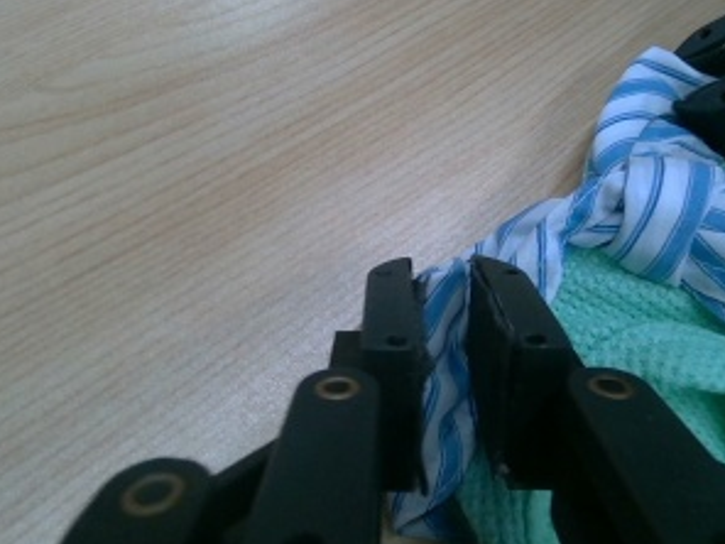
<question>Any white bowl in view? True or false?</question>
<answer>false</answer>
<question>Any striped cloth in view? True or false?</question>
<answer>true</answer>
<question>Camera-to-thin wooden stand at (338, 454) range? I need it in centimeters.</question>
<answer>I'd need a view that shows the thin wooden stand, and this one doesn't.</answer>
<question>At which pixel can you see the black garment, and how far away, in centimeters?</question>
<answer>I don't see any black garment in this image.</answer>
